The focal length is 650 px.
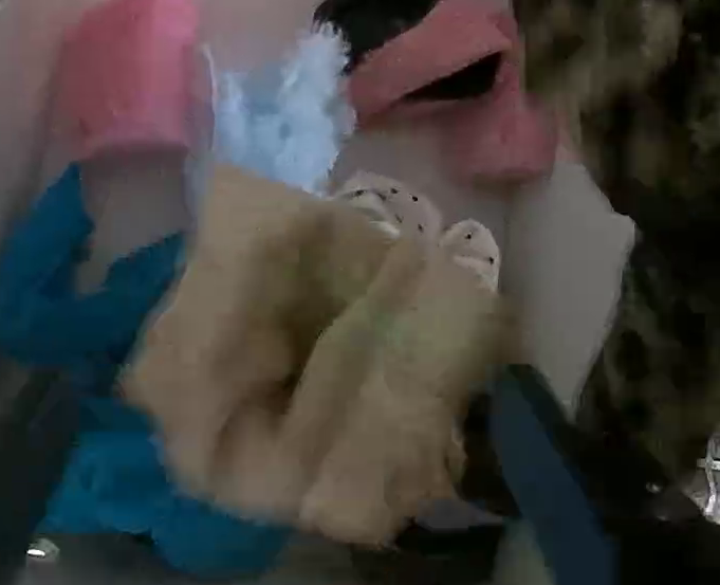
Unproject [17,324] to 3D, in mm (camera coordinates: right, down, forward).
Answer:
(-112, 13, 194)

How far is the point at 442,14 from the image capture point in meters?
0.228

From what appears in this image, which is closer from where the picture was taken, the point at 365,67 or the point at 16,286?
the point at 16,286

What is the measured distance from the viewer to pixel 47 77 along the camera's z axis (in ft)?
0.696

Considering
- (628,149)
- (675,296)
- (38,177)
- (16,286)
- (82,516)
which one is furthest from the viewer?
(38,177)

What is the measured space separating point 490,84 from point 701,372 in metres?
0.173

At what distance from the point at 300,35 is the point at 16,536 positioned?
23.3cm

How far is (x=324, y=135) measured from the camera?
0.698 feet

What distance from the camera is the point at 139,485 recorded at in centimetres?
17.2

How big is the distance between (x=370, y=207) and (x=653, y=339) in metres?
0.157

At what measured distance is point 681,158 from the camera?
0.080 metres

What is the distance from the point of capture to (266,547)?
0.202 m

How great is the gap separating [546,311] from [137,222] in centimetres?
16.2

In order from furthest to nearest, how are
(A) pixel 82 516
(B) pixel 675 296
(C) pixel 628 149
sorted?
(A) pixel 82 516
(B) pixel 675 296
(C) pixel 628 149

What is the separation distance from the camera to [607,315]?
0.200m

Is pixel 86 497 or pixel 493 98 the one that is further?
pixel 493 98

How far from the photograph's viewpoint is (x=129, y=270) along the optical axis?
0.737 feet

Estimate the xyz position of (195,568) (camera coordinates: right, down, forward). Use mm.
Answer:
(-48, 87, 185)

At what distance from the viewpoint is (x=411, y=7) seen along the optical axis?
0.228 meters

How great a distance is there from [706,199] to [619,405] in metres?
0.043

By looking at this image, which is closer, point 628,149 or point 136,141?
point 628,149

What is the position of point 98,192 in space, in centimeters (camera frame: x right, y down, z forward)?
(-10.3, -3.8, 23.9)

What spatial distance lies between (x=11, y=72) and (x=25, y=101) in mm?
22
